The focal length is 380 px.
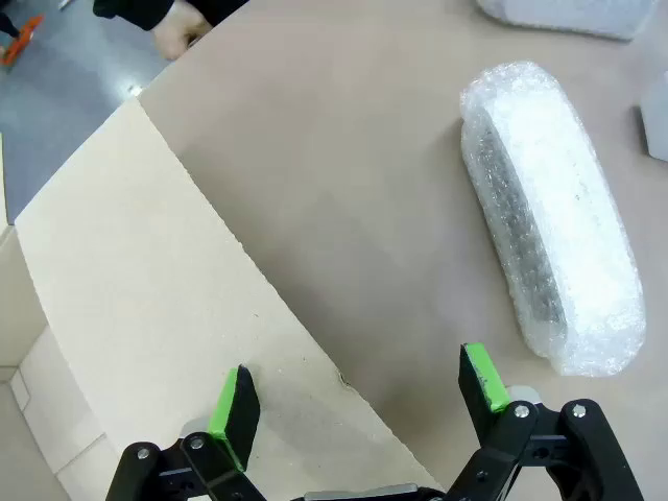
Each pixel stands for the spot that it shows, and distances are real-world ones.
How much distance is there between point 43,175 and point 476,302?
2.111 m

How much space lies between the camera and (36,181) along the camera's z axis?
1541 millimetres

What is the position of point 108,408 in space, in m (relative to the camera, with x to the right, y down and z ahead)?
(-0.113, 0.078, 0.155)

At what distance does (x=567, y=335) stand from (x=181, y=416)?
18.0 cm

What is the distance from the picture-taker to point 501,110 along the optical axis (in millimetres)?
168

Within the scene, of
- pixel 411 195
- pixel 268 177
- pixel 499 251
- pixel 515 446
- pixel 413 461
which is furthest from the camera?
pixel 268 177

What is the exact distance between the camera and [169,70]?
0.992 ft

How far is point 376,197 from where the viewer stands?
0.827 feet

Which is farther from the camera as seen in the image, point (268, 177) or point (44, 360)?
point (44, 360)

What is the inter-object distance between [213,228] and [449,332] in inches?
6.33

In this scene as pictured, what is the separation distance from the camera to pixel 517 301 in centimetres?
21.5

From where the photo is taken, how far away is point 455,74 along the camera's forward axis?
251 mm

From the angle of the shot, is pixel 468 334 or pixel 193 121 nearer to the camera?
pixel 468 334

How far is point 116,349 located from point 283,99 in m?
0.213

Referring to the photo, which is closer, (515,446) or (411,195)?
(515,446)

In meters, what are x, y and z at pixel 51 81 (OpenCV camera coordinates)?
(-1.673, -1.024, 1.630)

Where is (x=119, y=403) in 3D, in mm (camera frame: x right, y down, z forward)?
(-104, 73, 154)

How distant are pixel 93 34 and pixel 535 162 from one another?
240.6 cm

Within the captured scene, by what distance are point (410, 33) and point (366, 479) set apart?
299mm

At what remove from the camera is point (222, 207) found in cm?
27.3

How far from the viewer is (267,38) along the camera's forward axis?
285 mm

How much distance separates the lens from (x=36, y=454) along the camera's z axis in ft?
0.901

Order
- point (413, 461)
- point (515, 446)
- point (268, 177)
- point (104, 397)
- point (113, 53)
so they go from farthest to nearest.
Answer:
point (113, 53) → point (268, 177) → point (104, 397) → point (413, 461) → point (515, 446)
